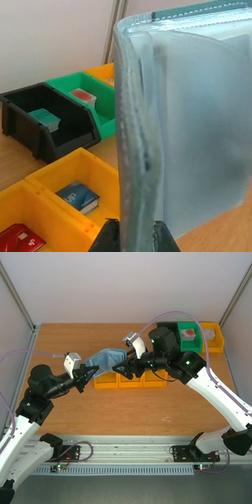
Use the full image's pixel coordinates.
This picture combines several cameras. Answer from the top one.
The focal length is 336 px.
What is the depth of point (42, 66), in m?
0.802
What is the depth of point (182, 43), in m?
0.110
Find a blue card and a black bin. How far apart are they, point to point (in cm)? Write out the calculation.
Blue card: pixel (77, 195), depth ≈ 53.9 cm
Black bin: pixel (37, 124), depth ≈ 58.7 cm
Difference in the image plane ≈ 13.8 cm
Depth difference = 58.7 - 53.9 = 4.8 cm
Total distance = √(difference in the image plane² + depth difference²) = √(13.8² + 4.8²) = 14.6 cm
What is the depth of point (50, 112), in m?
0.722
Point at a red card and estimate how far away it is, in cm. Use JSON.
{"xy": [13, 246], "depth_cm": 44.6}
